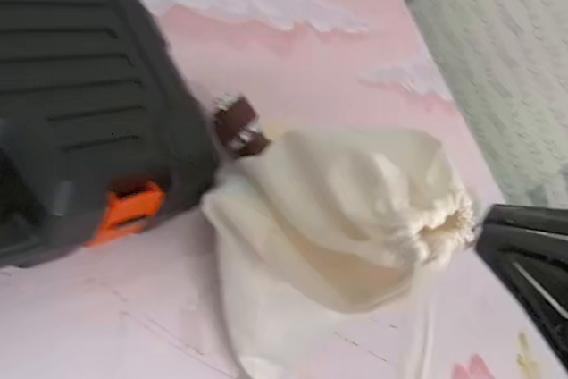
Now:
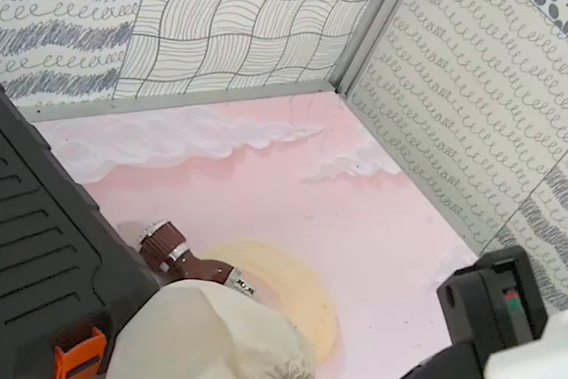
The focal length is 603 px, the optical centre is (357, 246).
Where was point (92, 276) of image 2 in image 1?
[158, 123]
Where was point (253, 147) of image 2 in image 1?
[314, 28]
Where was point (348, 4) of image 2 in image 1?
out of view
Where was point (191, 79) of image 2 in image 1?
out of view
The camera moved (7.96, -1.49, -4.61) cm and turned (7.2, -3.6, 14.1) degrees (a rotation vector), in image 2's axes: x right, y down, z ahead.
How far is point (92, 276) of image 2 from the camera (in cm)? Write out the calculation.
In image 1: (158, 123)
Lens distortion: small, but non-square pixels can throw off triangulation
Depth ~ 41.7 cm
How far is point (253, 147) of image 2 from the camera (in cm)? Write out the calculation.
In image 1: (314, 28)
Lens distortion: small, but non-square pixels can throw off triangulation
Depth ~ 73.6 cm
